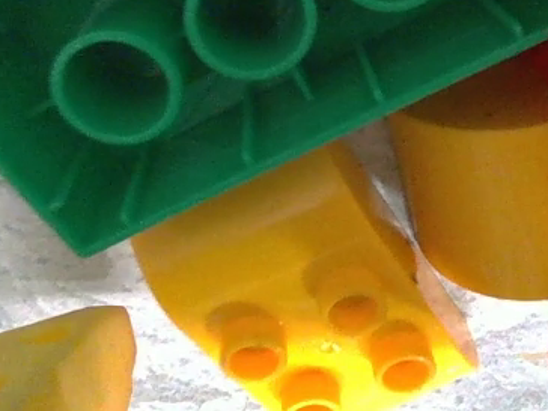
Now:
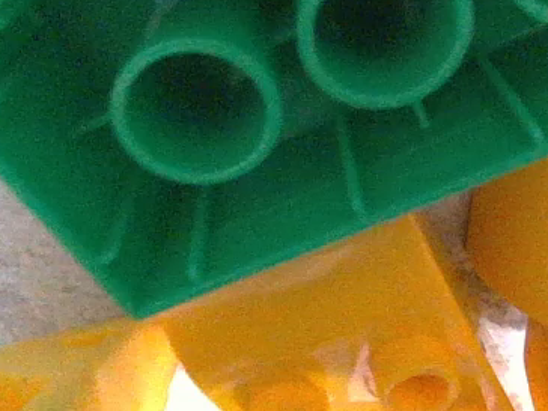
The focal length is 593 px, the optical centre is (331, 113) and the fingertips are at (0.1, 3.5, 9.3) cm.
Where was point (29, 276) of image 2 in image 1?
[8, 248]
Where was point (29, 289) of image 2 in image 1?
[9, 261]
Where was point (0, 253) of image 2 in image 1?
out of view
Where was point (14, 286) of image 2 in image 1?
out of view
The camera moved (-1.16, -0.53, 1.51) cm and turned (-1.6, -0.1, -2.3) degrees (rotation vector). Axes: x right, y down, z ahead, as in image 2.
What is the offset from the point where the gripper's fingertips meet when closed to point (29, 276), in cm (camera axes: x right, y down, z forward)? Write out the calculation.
In image 1: (8, 248)
Lens distortion: small
With the camera's turn undone = (8, 248) rotated by (1.6, 0.1, 2.3) degrees = (6, 218)
Shift in y = 218 - 276 = -58 px
Pixels from centre = 218 - 113 = 105 px
Depth = (focal length * move down - pixels from centre * move ahead) / shift = (593 * (-0.53) - 105 * 1.51) / (-58) = (-314.29 - 158.55) / (-58) = -472.84 / (-58) = 8.2 cm
Right of the camera = (x - centre x) * depth / focal length = (29 - 331) * 8.2 / 593 = -4.2 cm
Down from the camera = (y - centre y) * depth / focal length = (276 - 113) * 8.2 / 593 = 2.3 cm
From the fingertips = (right, down, depth) - fingertips = (-4.2, 2.3, 8.2) - (0.1, 3.5, 9.3) = (-4.3, -1.2, -1.1) cm
Between the fingers? maybe
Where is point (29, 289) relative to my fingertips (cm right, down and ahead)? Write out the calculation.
In image 1: (9, 261)
Lens distortion: small
With the camera's turn undone = (9, 261) rotated by (1.6, 0.1, 2.3) degrees = (7, 231)
Shift in y = 231 - 289 = -58 px
Pixels from centre = 231 - 113 = 118 px
Depth = (focal length * move down - pixels from centre * move ahead) / shift = (593 * (-0.53) - 118 * 1.51) / (-58) = (-314.29 - 178.18) / (-58) = -492.47 / (-58) = 8.5 cm
Right of the camera = (x - centre x) * depth / focal length = (29 - 331) * 8.5 / 593 = -4.3 cm
Down from the camera = (y - centre y) * depth / focal length = (289 - 113) * 8.5 / 593 = 2.5 cm
From the fingertips = (right, down, depth) - fingertips = (-4.3, 2.5, 8.5) - (0.1, 3.5, 9.3) = (-4.4, -1.0, -0.8) cm
Between the fingers? maybe
